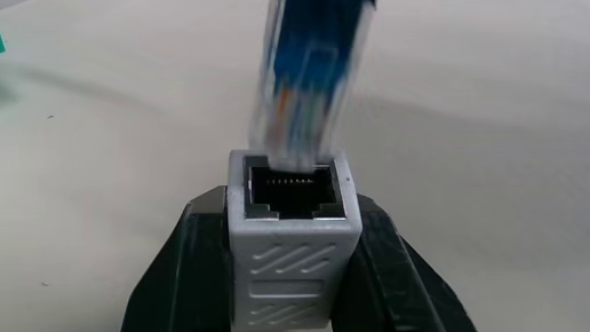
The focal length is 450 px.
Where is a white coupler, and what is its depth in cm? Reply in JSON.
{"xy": [290, 262], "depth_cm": 7.3}
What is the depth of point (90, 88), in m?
0.192
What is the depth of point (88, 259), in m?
0.115
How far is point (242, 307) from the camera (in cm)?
8.2
